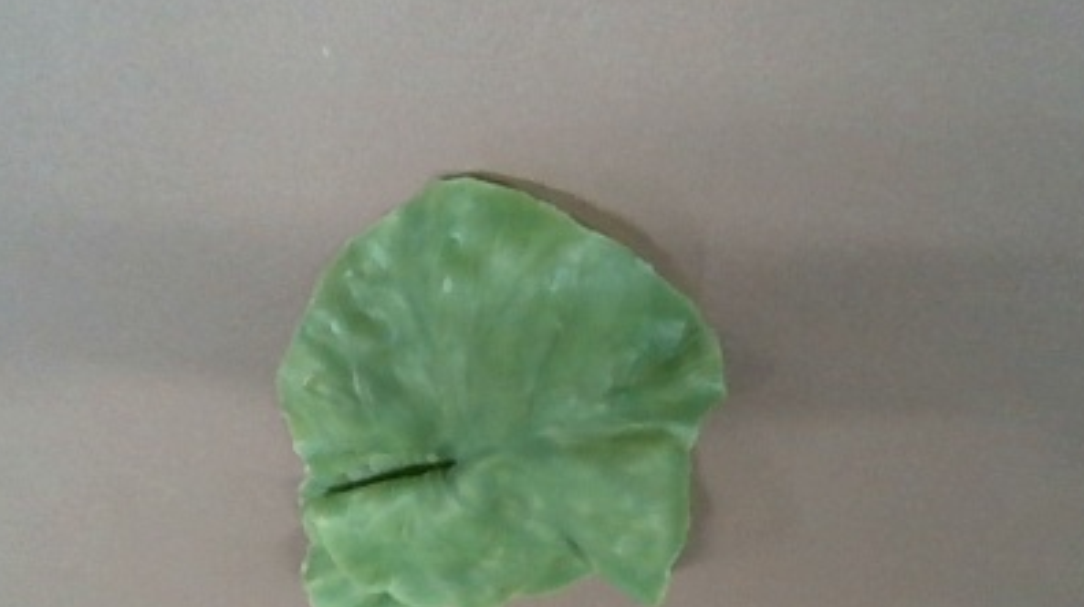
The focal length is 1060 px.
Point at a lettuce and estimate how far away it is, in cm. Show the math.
Position in the image: (499, 427)
Endpoints: (304, 472), (714, 336)
Size in the image = √((714 - 304)² + (472 - 336)²) = 432 px
Physical size ≈ 10.6 cm
Depth = focal length · physical size / size in the image = 1060 · 10.6 / 432 = 26.0 cm
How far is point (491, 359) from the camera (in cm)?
23.7
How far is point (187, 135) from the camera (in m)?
0.227
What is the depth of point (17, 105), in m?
0.228
